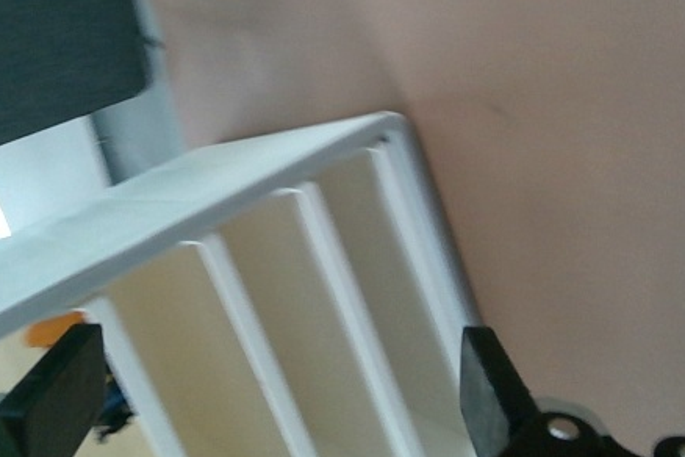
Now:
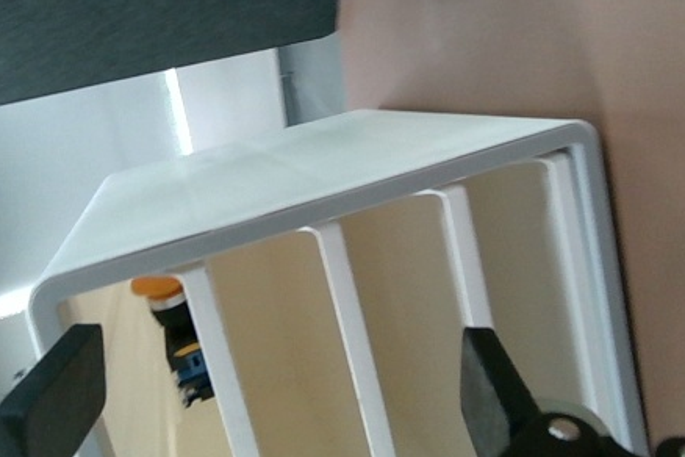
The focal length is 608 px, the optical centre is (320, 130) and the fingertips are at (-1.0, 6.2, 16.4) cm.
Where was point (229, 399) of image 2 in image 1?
[150, 413]
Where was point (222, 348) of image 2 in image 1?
[135, 367]
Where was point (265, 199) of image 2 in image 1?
[145, 226]
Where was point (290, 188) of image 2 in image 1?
[164, 213]
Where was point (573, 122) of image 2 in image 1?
[386, 114]
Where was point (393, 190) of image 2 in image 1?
[257, 193]
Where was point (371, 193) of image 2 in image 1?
[239, 200]
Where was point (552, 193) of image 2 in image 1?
[381, 173]
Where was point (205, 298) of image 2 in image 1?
[112, 323]
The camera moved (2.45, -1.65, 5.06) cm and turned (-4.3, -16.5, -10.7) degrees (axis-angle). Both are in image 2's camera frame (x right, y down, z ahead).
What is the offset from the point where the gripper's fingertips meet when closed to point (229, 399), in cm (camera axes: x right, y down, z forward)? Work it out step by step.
In image 1: (150, 413)
Lens distortion: small
Without the rotation = (150, 413) rotated by (4.3, 16.5, 10.7) degrees = (289, 330)
Parallax in y = 330 - 399 = -69 px
Pixels from centre = 330 - 130 = 200 px
Depth = (focal length * move down - pixels from centre * move ahead) / parallax = (608 * (-1.65) - 200 * 5.06) / (-69) = (-1003.2 - 1012) / (-69) = -2015.2 / (-69) = 29.2 cm
Right of the camera = (x - centre x) * depth / focal length = (229 - 320) * 29.2 / 608 = -4.4 cm
Down from the camera = (y - centre y) * depth / focal length = (399 - 130) * 29.2 / 608 = 12.9 cm
From the fingertips = (right, down, depth) - fingertips = (-4.4, 12.9, 29.2) - (-1.0, 6.2, 16.4) = (-3.4, 6.7, 12.8) cm
Between the fingers? no
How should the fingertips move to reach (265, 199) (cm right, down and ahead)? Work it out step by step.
In image 1: (145, 226)
Lens distortion: small
Without the rotation = (145, 226) rotated by (4.3, 16.5, 10.7) degrees = (315, 160)
Parallax in x = 315 - 265 = 50 px
Pixels from centre = 315 - 320 = -5 px
Depth = (focal length * move right - pixels from centre * move ahead) / parallax = (608 * 2.45 - (-5) * 5.06) / 50 = (1489.6 - (-25.3)) / 50 = 1514.9 / 50 = 30.3 cm
Right of the camera = (x - centre x) * depth / focal length = (265 - 320) * 30.3 / 608 = -2.7 cm
Down from the camera = (y - centre y) * depth / focal length = (199 - 130) * 30.3 / 608 = 3.4 cm
From the fingertips = (right, down, depth) - fingertips = (-2.7, 3.4, 30.3) - (-1.0, 6.2, 16.4) = (-1.7, -2.8, 13.9) cm
Between the fingers? no
